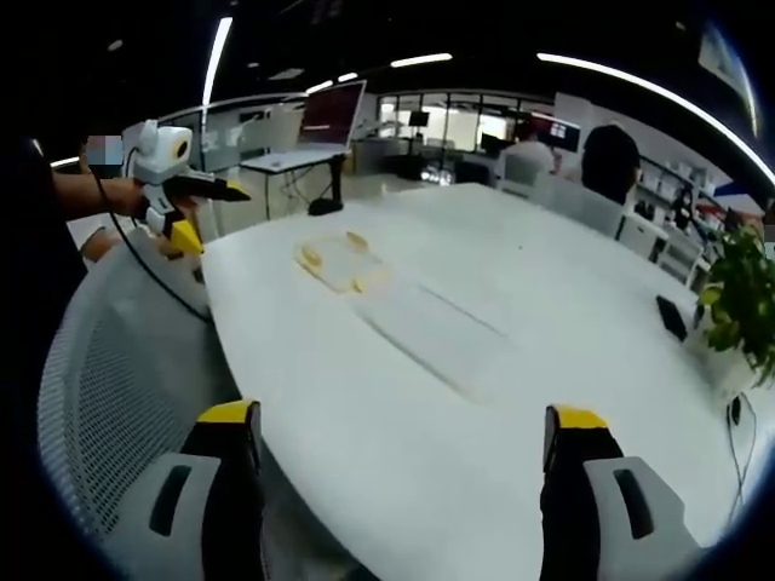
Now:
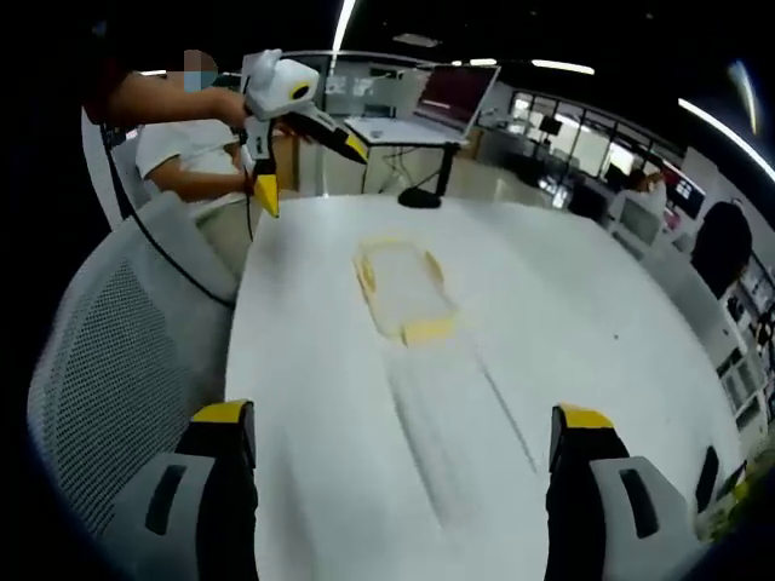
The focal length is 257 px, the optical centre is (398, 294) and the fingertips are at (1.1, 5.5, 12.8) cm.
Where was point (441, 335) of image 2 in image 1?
[383, 279]
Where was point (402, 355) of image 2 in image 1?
[360, 298]
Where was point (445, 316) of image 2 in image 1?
[380, 268]
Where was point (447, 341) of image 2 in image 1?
[389, 281]
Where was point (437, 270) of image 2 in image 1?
[361, 241]
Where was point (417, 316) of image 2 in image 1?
[359, 273]
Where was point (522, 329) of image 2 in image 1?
[442, 260]
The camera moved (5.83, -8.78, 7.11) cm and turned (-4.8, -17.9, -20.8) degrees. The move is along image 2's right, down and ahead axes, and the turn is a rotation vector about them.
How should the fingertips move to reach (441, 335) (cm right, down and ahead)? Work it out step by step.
Same point in image 1: (383, 279)
Lens distortion: small
Corrected for the turn = (383, 279) rotated by (4.8, 17.9, 20.8) degrees = (474, 267)
Disparity in y = 267 - 335 = -68 px
Pixels from centre = 267 - 294 = -27 px
Depth = (focal length × move down - pixels from centre × move ahead) / disparity = (257 × (-8.78) - (-27) × 7.11) / (-68) = (-2256.46 - (-191.97)) / (-68) = -2064.49 / (-68) = 30.4 cm
Right of the camera ≈ 5.2 cm
Down from the camera ≈ 5.0 cm
Offset = (right, down, depth) - fingertips = (5.2, 5.0, 30.4) - (1.1, 5.5, 12.8) = (4.1, -0.5, 17.6) cm
If I closed now, would that point be between the fingertips? no
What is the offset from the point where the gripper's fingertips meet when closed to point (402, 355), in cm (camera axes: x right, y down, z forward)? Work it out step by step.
Same point in image 1: (360, 298)
Lens distortion: small
Corrected for the turn = (360, 298) rotated by (4.8, 17.9, 20.8) degrees = (444, 277)
Disparity in y = 277 - 355 = -78 px
Pixels from centre = 277 - 294 = -17 px
Depth = (focal length × move down - pixels from centre × move ahead) / disparity = (257 × (-8.78) - (-17) × 7.11) / (-78) = (-2256.46 - (-120.87)) / (-78) = -2135.59 / (-78) = 27.4 cm
Right of the camera = (x - centre x) × depth / focal length = (402 - 398) × 27.4 / 257 = 0.4 cm
Down from the camera = (y - centre y) × depth / focal length = (355 - 294) × 27.4 / 257 = 6.5 cm
Offset = (right, down, depth) - fingertips = (0.4, 6.5, 27.4) - (1.1, 5.5, 12.8) = (-0.7, 1.0, 14.6) cm
If I closed now, would that point be between the fingertips? no
